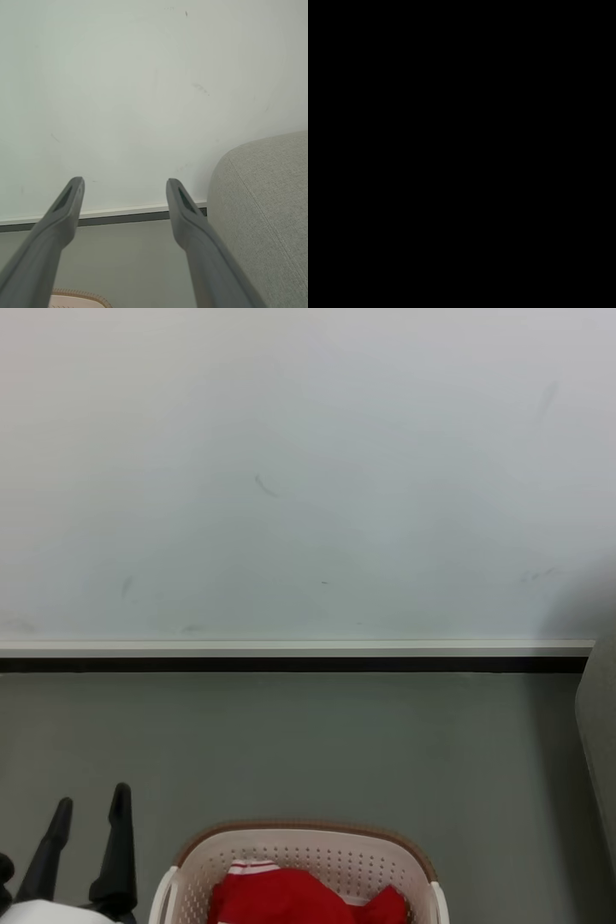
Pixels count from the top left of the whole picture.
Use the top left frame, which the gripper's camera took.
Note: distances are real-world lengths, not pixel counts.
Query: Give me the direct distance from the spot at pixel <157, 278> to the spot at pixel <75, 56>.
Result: 24.4 in
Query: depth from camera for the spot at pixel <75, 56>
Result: 19.8 in
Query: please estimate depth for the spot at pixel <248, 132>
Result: 23.5 in
